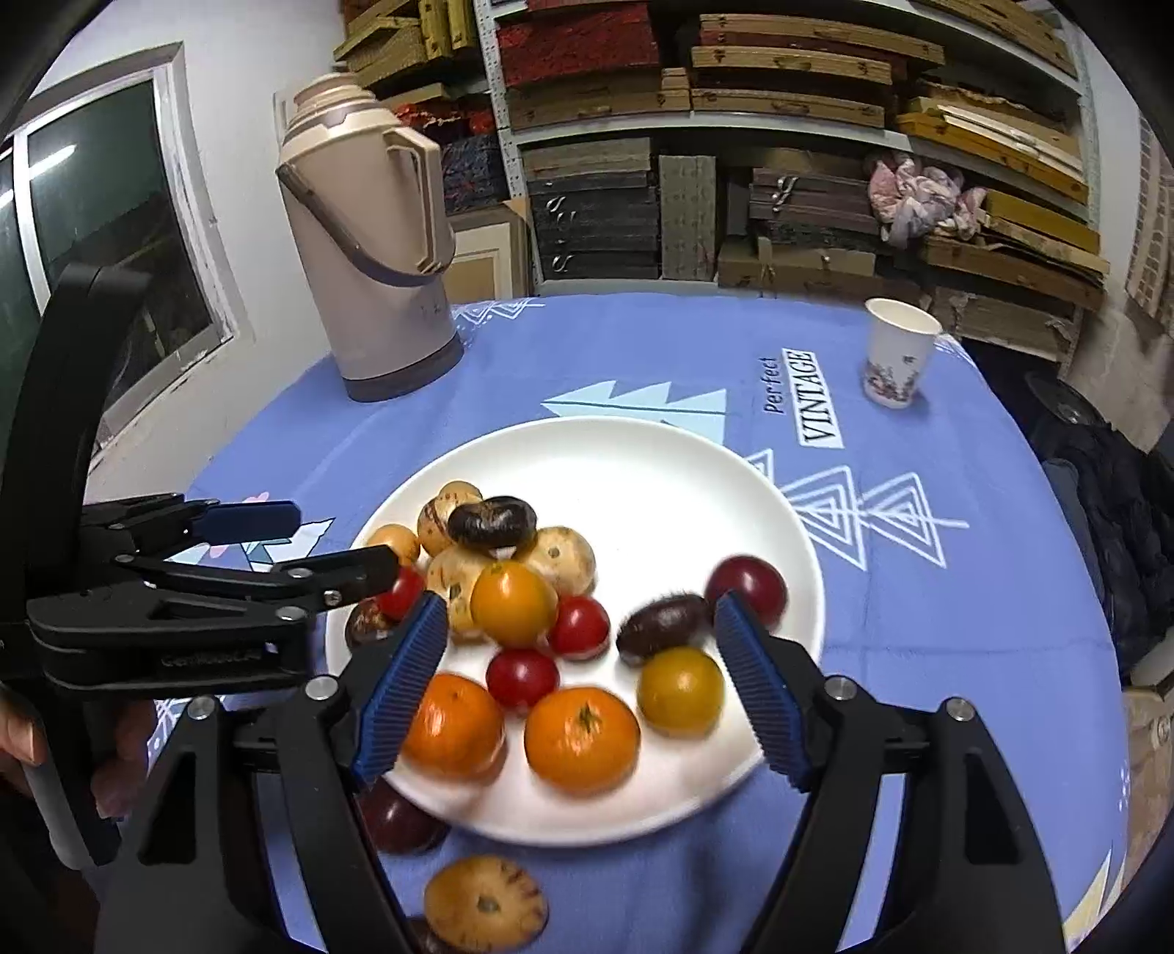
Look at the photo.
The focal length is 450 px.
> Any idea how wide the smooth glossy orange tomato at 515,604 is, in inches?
Approx. 1.4in.
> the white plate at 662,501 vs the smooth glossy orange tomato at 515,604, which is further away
The white plate.
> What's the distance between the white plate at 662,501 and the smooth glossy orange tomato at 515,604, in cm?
Approx. 13.4cm.
